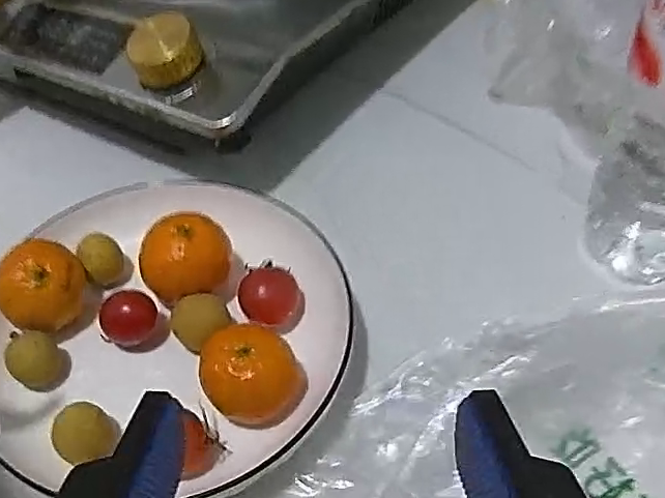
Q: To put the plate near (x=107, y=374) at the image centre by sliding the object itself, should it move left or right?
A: Right
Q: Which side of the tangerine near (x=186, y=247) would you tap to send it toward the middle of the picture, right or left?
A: Left
